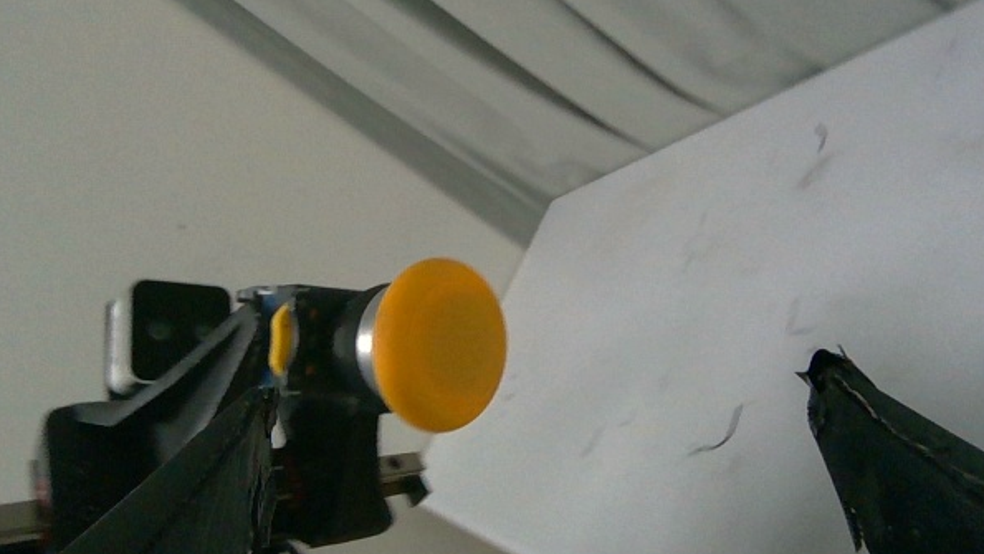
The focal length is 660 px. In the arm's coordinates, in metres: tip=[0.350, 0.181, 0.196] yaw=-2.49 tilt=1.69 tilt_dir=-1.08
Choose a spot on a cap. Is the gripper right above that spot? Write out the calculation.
Cap: pixel (445, 343)
Spot straight below the gripper: below the image
Offset right in the image ~ -0.016 m
Offset up in the image ~ 0.039 m
Image right, in the arm's axes = (cos(yaw), sin(yaw)) = (cos(-2.49), sin(-2.49)) = (-0.795, -0.606)
Image up, in the arm's axes = (-sin(yaw), cos(yaw)) = (0.606, -0.795)
Move = offset right * image right + offset up * image up = -0.016 * (-0.795, -0.606) + 0.039 * (0.606, -0.795) = (0.036, -0.021) m
Goal = tip + move = (0.350, 0.181) + (0.036, -0.021) = (0.386, 0.160) m
Distance to move = sqrt(0.036**2 + (-0.021)**2) = 0.042 m
Lined up (within 0.02 m)? 0.042 >= 0.02, so no
